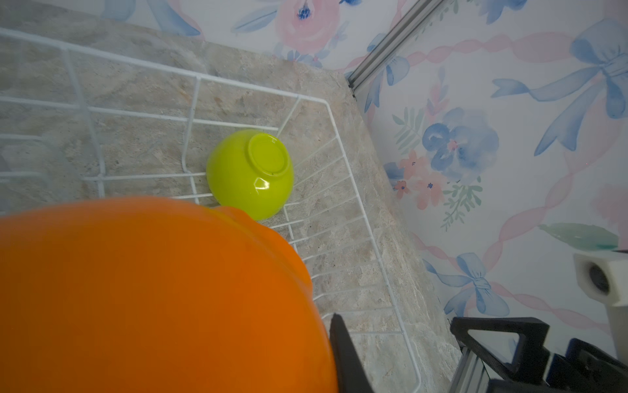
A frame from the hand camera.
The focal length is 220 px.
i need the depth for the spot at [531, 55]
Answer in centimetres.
From the viewpoint of this photo, the spot at [531, 55] is 39.1 cm away.
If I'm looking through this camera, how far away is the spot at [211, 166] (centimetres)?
The spot at [211, 166] lies at roughly 25.2 cm from the camera.
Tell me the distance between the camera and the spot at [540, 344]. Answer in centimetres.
In this image, the depth of the spot at [540, 344] is roughly 20.6 cm.
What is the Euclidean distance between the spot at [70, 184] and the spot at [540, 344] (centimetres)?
The straight-line distance between the spot at [70, 184] and the spot at [540, 344] is 46.8 cm.
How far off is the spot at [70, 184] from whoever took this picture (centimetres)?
Measured from the camera, the spot at [70, 184] is 20.9 cm away.
